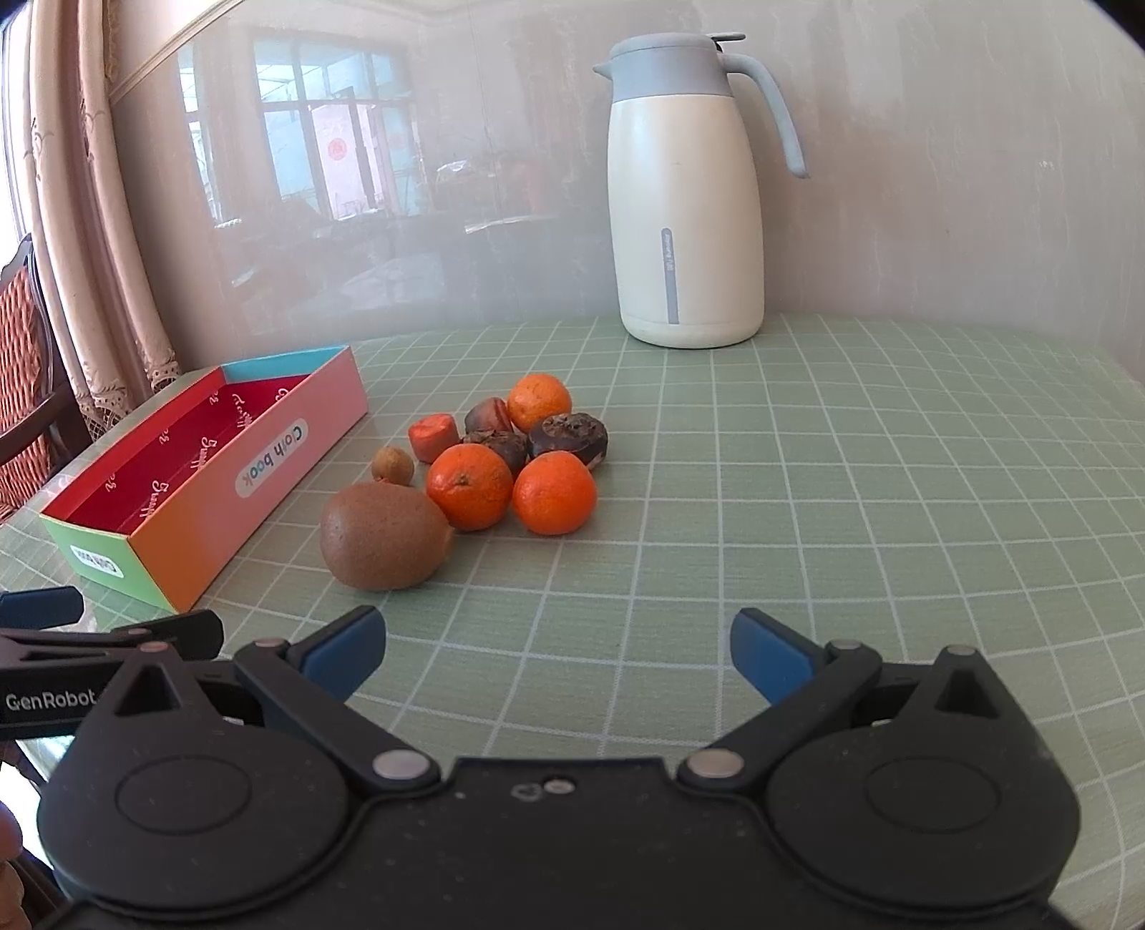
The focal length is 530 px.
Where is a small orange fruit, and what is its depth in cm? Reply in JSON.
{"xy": [554, 492], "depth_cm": 24.2}
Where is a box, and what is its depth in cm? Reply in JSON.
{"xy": [164, 508], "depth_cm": 22.6}
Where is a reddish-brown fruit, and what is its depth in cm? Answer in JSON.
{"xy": [435, 431], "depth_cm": 32.4}
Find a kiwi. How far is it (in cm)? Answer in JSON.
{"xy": [383, 537], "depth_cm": 22.1}
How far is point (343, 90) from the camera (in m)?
0.454
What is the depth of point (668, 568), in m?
0.229
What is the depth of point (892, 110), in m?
0.344
